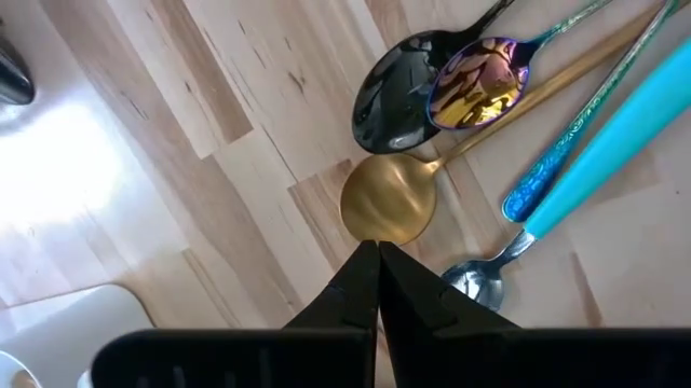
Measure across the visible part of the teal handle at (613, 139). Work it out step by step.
Real span ~ 1.8 cm
Endpoints: (603, 129), (630, 157)
Span in the image = sqrt((630 - 603)**2 + (157 - 129)**2) = 39 px
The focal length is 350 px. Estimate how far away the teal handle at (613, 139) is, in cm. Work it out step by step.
Depth = focal length * real span / span in the image = 350 * 1.8 / 39 = 16.2 cm
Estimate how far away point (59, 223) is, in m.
0.269
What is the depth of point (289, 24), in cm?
18.4
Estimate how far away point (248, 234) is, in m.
0.231
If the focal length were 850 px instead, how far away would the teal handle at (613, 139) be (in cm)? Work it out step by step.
Depth = focal length * real span / span in the image = 850 * 1.8 / 39 = 39.2 cm
